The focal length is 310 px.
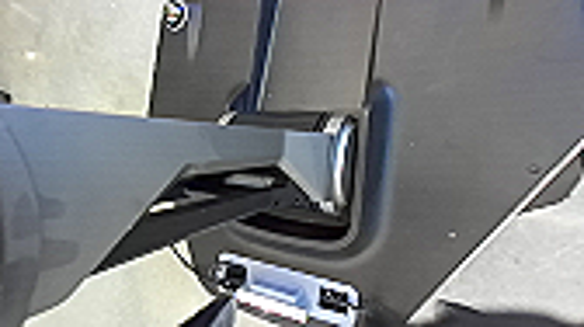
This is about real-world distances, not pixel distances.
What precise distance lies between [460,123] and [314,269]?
10.12 inches

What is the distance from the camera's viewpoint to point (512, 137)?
1.112 feet

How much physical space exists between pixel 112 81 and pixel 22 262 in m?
1.10

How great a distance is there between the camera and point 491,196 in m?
0.34

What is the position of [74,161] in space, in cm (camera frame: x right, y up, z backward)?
(-8.2, 0.1, -11.8)

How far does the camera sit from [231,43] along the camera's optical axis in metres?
0.52

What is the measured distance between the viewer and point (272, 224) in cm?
46.0

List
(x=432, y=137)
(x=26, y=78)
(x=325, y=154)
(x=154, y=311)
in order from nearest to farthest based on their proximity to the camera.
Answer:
1. (x=325, y=154)
2. (x=432, y=137)
3. (x=154, y=311)
4. (x=26, y=78)

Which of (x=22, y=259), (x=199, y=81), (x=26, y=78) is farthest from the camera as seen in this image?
(x=26, y=78)

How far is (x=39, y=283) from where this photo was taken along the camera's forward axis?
0.12 metres

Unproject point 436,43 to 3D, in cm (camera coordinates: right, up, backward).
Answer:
(17.5, 14.5, -37.8)

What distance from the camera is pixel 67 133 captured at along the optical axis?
12.0 cm

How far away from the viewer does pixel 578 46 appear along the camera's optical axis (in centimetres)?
32.2

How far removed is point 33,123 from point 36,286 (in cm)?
6.0

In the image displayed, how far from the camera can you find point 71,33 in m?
1.13

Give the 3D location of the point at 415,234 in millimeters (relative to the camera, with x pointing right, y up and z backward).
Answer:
(144, -83, -365)

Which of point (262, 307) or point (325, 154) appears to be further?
point (262, 307)

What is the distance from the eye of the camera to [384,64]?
1.309 feet

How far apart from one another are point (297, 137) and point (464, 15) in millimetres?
263

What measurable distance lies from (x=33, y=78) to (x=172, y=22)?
1.08 meters

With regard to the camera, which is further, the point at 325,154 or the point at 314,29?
the point at 314,29

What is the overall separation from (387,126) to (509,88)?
0.439 feet
